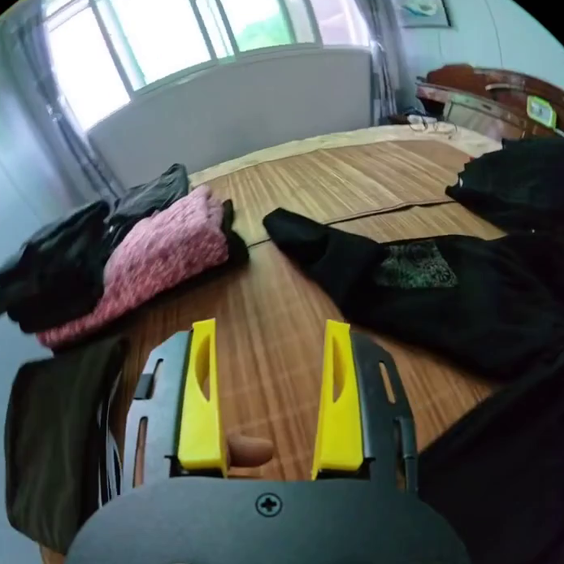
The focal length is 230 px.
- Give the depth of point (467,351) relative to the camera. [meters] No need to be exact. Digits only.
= 0.27
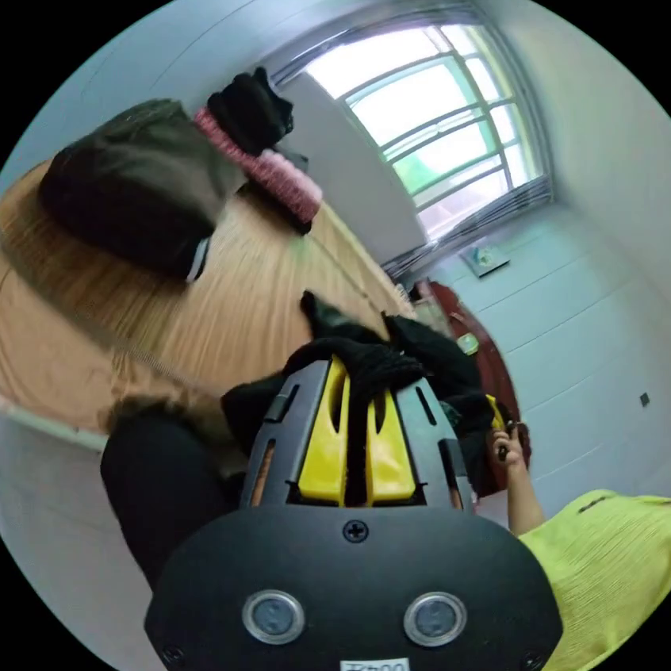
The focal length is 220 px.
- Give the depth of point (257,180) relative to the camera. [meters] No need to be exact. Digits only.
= 0.63
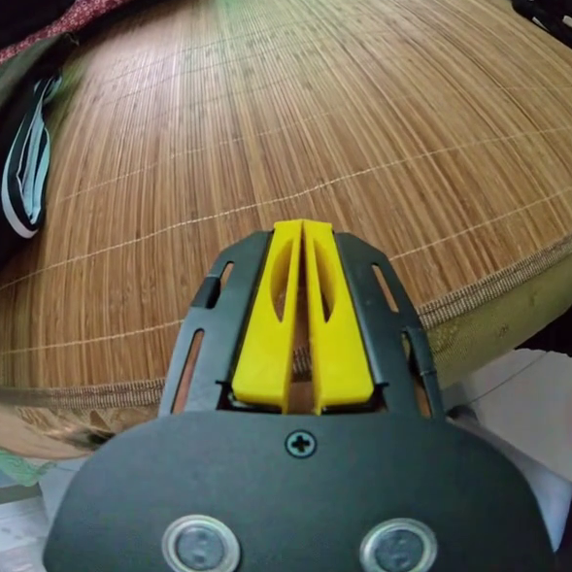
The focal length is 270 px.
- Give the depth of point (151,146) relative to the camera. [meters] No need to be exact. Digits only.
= 0.21
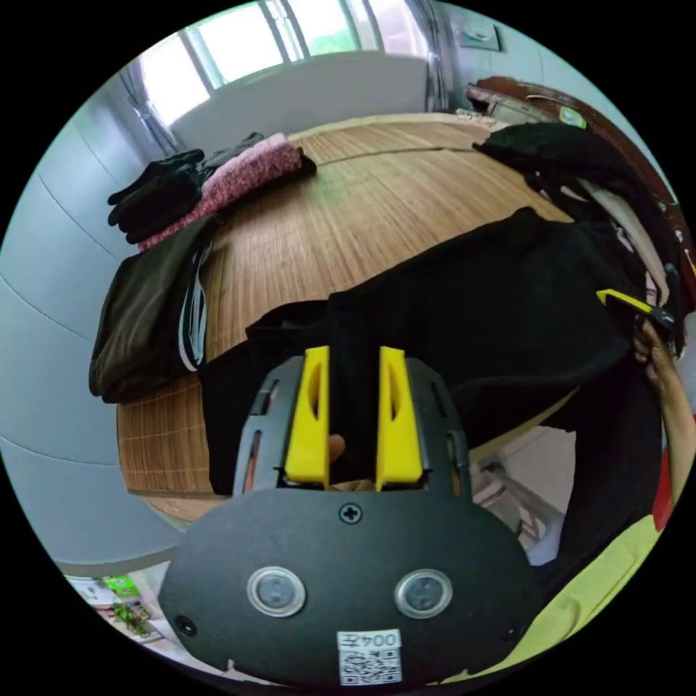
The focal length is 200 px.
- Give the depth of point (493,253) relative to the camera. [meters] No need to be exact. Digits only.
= 0.27
